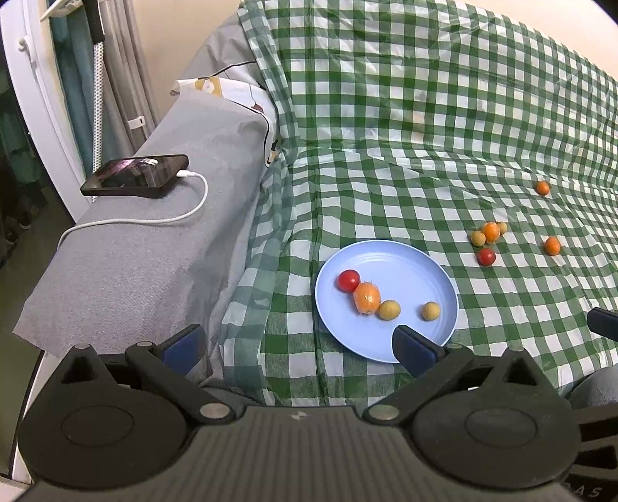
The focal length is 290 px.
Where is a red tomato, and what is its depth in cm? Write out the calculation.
Location: (348, 280)
Edges: (341, 290), (355, 270)
Size in pixels = sqrt((355 - 341)**2 + (290 - 270)**2) = 24 px
Physical size ~ 3.3 cm
Depth = focal length * physical size / size in pixels = 290 * 3.3 / 24 = 39.9 cm
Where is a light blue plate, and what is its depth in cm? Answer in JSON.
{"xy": [417, 267], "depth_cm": 40.5}
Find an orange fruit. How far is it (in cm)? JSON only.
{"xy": [367, 298], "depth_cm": 35.1}
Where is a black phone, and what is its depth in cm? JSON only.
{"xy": [135, 176], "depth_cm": 30.4}
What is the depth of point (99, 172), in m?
0.32
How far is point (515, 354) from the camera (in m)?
0.07
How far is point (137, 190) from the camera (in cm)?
28.9
